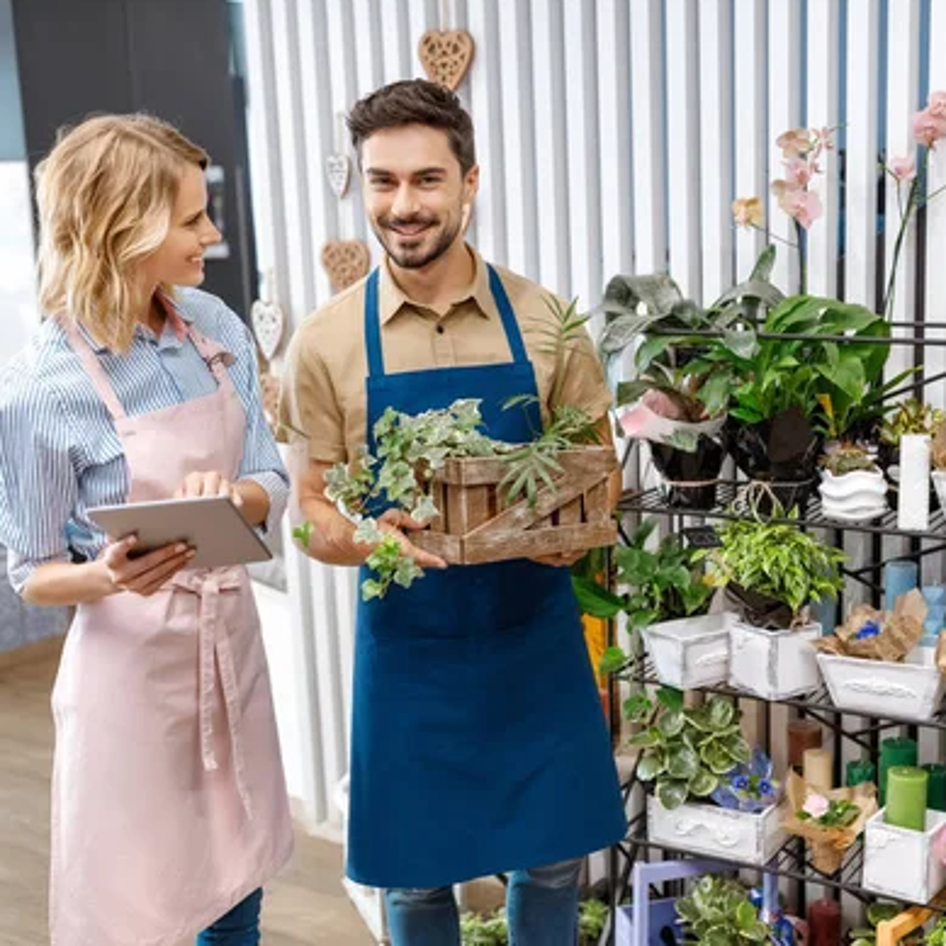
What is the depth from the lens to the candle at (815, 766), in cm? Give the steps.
Edge pixels: (819, 747), (819, 790)
Physical size parallel to the image plane ≈ 8.3 cm
Size in the image = 790 - 747 = 43 px
Focal length ≈ 1470 px
Distance from the camera = focal length * physical size / size in the image = 1470 * 8.3 / 43 = 283.7 cm
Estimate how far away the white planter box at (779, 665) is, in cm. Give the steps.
Edge pixels: (728, 662), (817, 662)
Physical size parallel to the image plane ≈ 16.0 cm
Size in the image = 817 - 728 = 89 px
Distance from the camera = focal length * physical size / size in the image = 1470 * 16.0 / 89 = 264.3 cm
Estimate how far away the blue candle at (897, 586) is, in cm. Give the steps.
Edge pixels: (890, 560), (890, 609)
Physical size parallel to the image plane ≈ 9.2 cm
Size in the image = 609 - 560 = 49 px
Distance from the camera = focal length * physical size / size in the image = 1470 * 9.2 / 49 = 276.0 cm
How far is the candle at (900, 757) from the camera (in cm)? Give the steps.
Edge pixels: (885, 737), (884, 803)
Physical size parallel to the image plane ≈ 12.6 cm
Size in the image = sqrt((885 - 884)^2 + (803 - 737)^2) = 66 px
Distance from the camera = focal length * physical size / size in the image = 1470 * 12.6 / 66 = 280.6 cm
